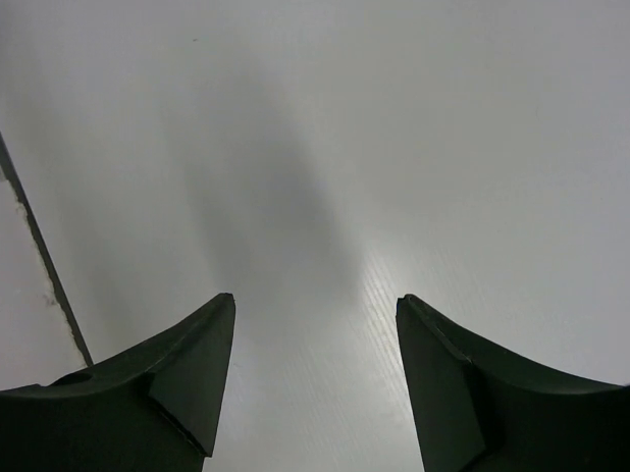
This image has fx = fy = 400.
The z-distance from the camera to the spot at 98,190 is 383 millimeters.
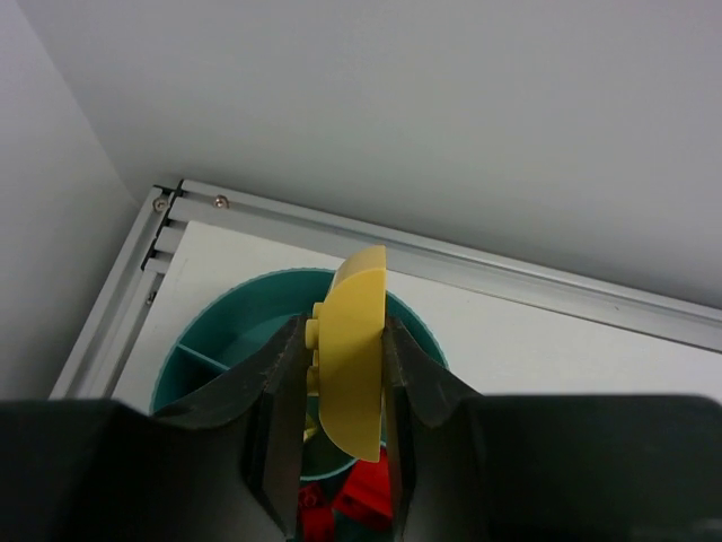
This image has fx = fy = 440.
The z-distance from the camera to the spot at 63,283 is 377 millimeters.
